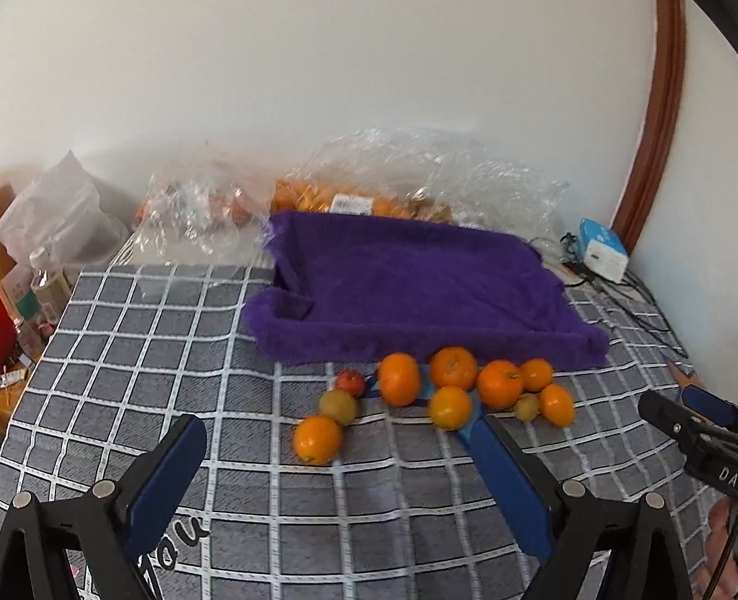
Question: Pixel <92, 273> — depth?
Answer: Around 11.1 in.

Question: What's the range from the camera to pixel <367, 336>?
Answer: Around 10.2 in.

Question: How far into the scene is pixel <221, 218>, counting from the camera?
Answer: Around 14.4 in.

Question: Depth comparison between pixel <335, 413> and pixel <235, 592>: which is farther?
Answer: Pixel <335, 413>.

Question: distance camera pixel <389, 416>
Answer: Around 9.4 in.

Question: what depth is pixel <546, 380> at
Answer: Around 10.4 in.

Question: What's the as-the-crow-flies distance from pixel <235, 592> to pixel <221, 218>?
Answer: Around 14.8 in.

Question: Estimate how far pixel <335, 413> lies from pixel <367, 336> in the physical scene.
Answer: Around 2.7 in.

